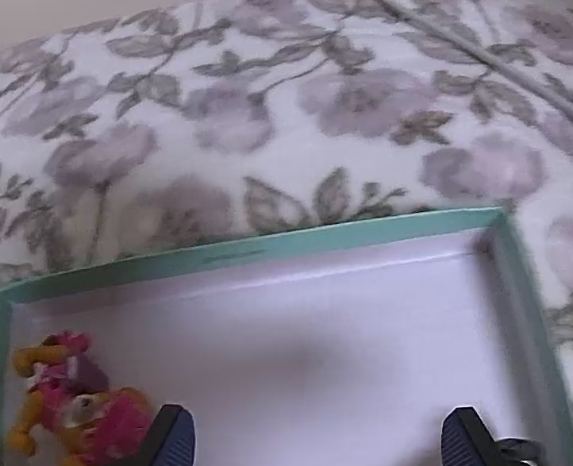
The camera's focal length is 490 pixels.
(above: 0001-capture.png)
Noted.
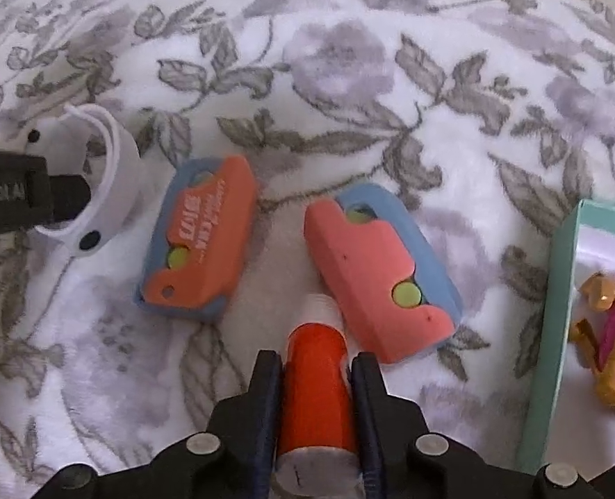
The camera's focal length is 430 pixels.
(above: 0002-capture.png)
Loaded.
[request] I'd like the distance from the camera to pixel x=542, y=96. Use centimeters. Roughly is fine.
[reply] 20 centimeters
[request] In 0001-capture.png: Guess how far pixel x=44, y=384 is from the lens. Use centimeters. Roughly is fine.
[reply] 17 centimeters
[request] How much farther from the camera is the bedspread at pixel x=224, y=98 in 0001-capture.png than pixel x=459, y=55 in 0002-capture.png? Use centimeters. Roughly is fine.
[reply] 6 centimeters
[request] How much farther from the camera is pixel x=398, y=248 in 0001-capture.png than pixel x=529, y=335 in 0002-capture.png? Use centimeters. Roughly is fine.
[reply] 6 centimeters
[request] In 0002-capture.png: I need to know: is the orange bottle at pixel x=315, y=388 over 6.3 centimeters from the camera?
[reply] yes
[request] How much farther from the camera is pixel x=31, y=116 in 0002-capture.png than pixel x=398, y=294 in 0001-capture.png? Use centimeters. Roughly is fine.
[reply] 5 centimeters
